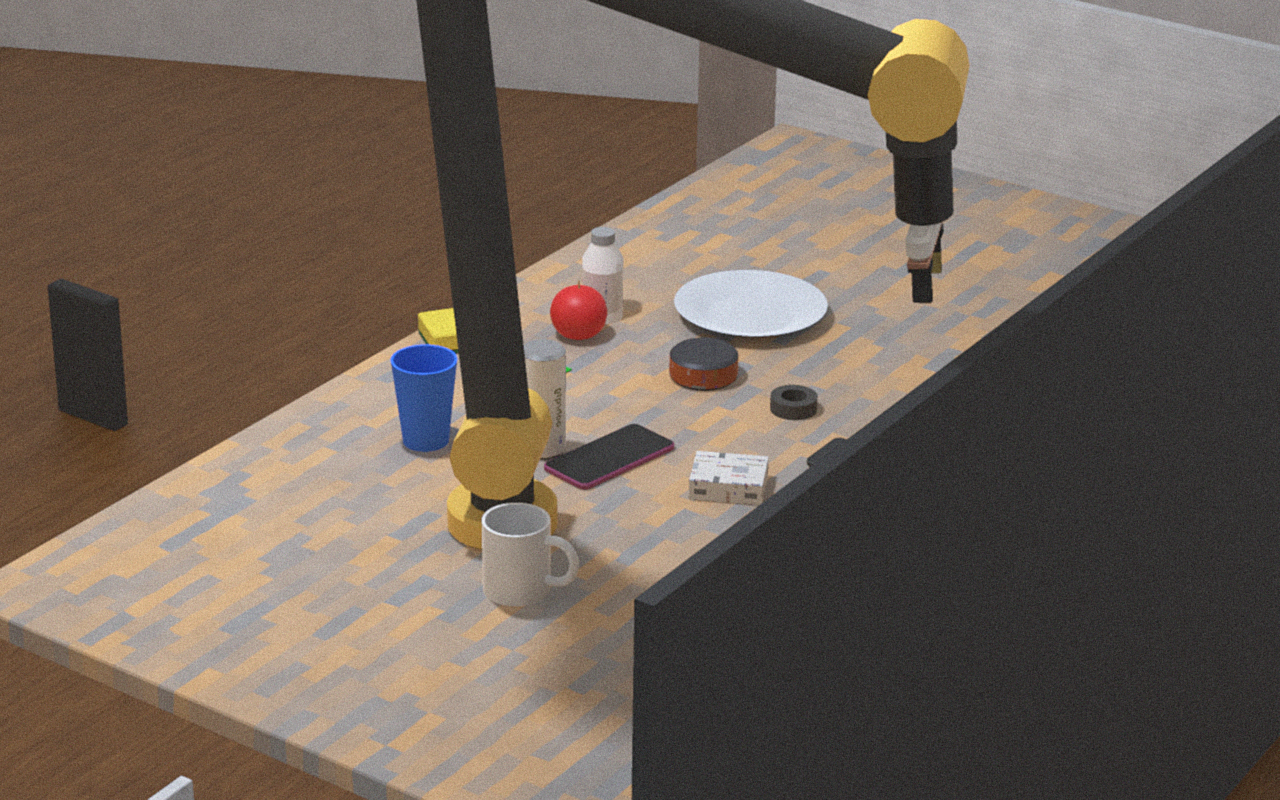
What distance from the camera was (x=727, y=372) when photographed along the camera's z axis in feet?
11.352

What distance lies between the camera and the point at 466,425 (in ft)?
10.068

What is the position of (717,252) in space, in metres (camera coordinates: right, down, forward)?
(0.105, -0.199, 3.827)

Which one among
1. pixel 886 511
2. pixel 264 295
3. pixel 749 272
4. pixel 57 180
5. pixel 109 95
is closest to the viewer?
pixel 886 511

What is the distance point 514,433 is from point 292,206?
2796mm

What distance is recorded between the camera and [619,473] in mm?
3269

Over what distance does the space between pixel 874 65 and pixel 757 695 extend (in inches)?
25.29

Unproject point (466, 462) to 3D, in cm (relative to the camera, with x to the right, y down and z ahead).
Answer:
(-18.8, 6.8, 307.6)

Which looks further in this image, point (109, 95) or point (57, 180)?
point (109, 95)

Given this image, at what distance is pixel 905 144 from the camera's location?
111.82 inches

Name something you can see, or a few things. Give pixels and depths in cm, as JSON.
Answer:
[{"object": "can", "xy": [703, 364], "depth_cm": 345.0}, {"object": "box", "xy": [728, 478], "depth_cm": 321.6}]

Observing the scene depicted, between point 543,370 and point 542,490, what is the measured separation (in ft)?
0.513

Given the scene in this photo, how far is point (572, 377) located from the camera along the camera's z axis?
11.455 ft

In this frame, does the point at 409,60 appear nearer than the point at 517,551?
No

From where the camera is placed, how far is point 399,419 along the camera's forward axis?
332.1 cm

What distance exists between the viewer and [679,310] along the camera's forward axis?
3.615 meters

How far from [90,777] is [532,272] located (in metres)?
0.963

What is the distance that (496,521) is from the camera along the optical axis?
9.964 ft
